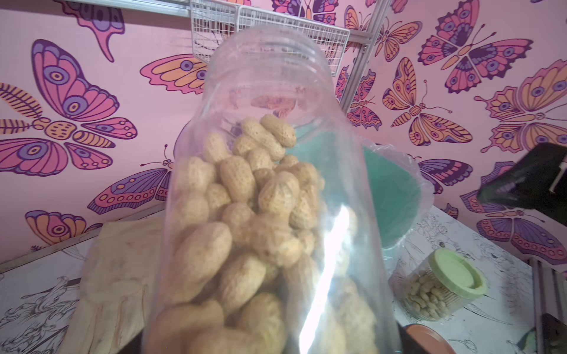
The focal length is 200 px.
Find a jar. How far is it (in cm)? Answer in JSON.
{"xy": [446, 283], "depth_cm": 33.5}
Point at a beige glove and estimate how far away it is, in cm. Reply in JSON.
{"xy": [109, 319], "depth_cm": 31.4}
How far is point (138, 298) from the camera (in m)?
0.341
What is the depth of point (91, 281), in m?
0.345
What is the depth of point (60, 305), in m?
0.323
